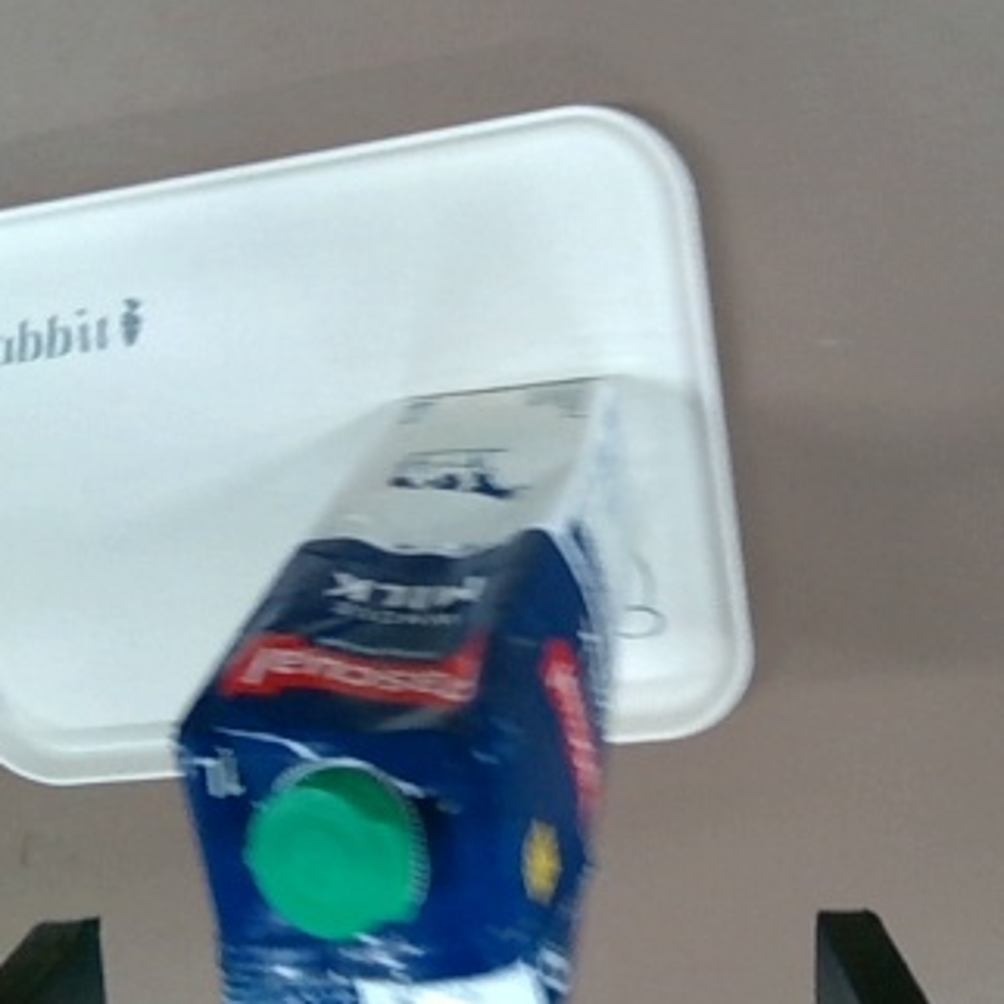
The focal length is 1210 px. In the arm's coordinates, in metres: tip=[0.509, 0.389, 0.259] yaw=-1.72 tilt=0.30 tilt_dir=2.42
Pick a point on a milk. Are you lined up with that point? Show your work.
Milk: pixel (425, 771)
Spot straight below the gripper: (610, 448)
Gap right in the image: about -0.019 m
Gap up in the image: about -0.013 m
Image right, in the arm's axes = (cos(yaw), sin(yaw)) = (cos(-1.72), sin(-1.72)) = (-0.149, -0.989)
Image up, in the arm's axes = (-sin(yaw), cos(yaw)) = (0.989, -0.149)
Move = gap right * image right + gap up * image up = -0.019 * (-0.149, -0.989) + (-0.013) * (0.989, -0.149) = (-0.010, 0.021) m
Target = tip + move = (0.509, 0.389) + (-0.010, 0.021) = (0.499, 0.410) m
Distance to move = sqrt((-0.010)^2 + 0.021^2) = 0.023 m
Lined up (within 0.02 m)? 0.023 >= 0.02, so no
